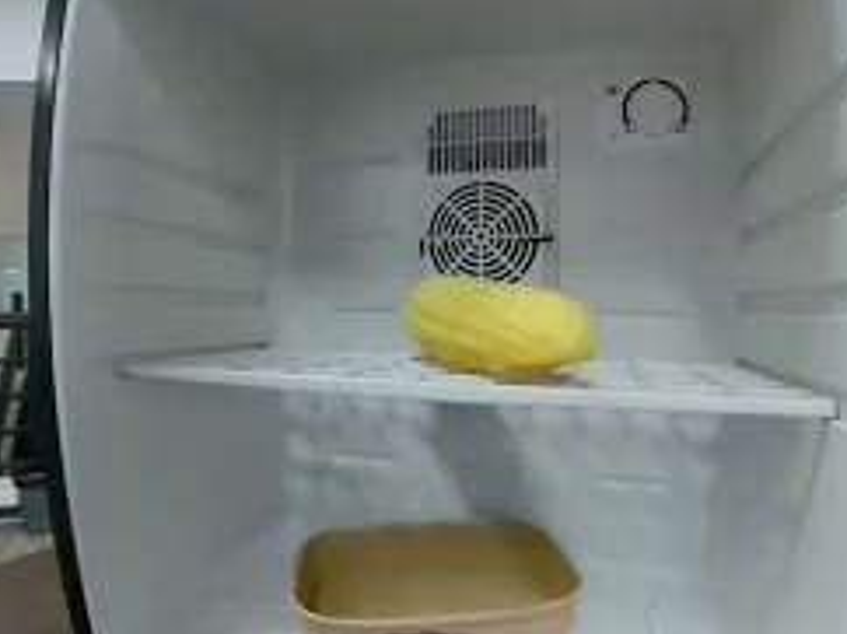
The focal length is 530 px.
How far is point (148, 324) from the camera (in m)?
0.313
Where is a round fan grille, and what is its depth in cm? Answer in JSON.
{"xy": [488, 229], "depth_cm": 38.9}
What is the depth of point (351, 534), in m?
0.361
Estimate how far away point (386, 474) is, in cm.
43.6
